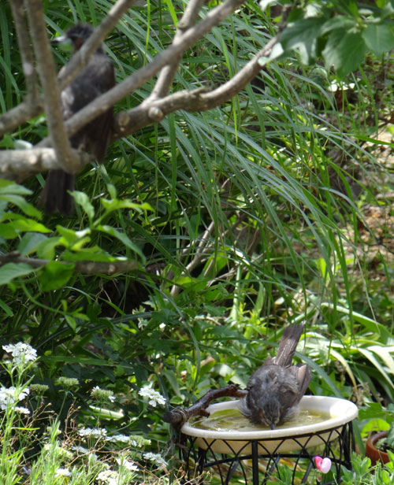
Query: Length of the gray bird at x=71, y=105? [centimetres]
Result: about 24.4 centimetres
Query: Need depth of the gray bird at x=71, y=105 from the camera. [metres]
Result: about 1.240 metres
